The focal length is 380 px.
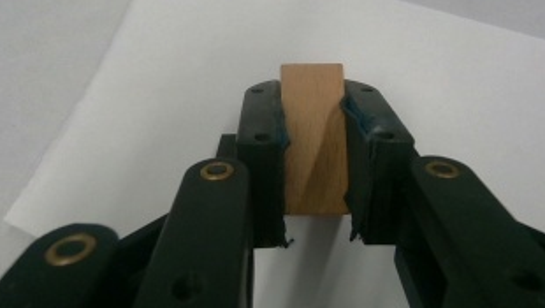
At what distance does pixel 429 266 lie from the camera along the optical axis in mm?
75

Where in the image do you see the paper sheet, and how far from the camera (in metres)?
[459,104], 0.112 metres

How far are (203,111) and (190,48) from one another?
0.069 ft

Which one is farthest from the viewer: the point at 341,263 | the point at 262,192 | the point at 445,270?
the point at 341,263

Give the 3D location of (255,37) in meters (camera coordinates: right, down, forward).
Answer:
(-0.005, -0.036, 0.119)

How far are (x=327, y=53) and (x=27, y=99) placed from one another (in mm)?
93

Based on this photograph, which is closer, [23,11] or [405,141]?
[405,141]

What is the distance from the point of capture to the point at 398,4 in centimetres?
11.9

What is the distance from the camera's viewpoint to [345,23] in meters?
0.118

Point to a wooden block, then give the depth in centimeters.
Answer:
[315, 139], 9.8 centimeters

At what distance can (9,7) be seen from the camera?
12.4 centimetres

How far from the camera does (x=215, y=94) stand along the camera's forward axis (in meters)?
0.116

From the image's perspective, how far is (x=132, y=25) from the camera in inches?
4.77

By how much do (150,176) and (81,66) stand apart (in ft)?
0.139

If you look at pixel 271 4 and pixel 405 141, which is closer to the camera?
pixel 405 141

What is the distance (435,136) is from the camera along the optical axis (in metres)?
0.111

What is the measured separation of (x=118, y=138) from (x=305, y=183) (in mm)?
57

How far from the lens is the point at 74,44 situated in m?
0.121

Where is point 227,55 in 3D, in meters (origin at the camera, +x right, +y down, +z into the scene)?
(-0.014, -0.031, 0.118)
